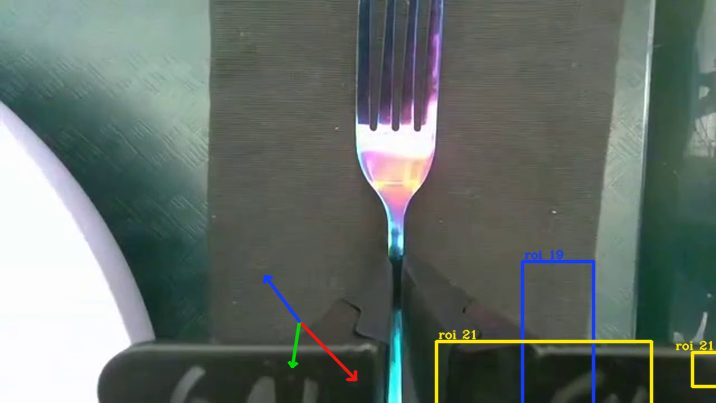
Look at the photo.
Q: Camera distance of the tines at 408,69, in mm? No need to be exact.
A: 109 mm
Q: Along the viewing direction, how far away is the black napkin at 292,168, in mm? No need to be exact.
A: 118 mm
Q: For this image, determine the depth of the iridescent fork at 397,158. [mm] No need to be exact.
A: 109 mm
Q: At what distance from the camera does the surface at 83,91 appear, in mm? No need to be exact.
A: 118 mm
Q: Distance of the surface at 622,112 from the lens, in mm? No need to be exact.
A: 112 mm
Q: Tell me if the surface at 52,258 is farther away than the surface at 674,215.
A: no
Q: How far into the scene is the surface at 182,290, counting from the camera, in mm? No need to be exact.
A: 125 mm
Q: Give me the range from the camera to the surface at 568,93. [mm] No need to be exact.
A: 113 mm
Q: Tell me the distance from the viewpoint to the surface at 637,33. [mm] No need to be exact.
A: 110 mm
